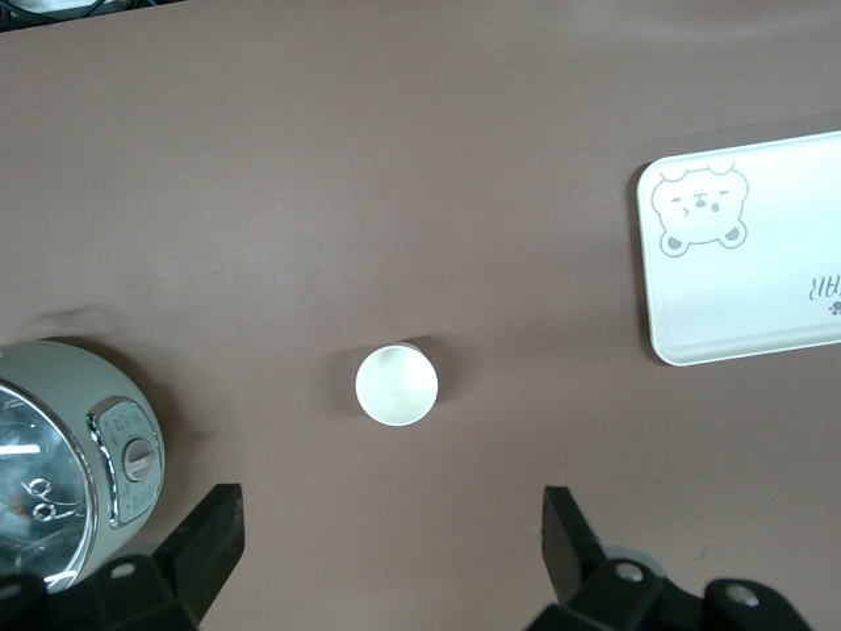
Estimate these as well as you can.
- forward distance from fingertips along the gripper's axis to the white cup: 313 mm
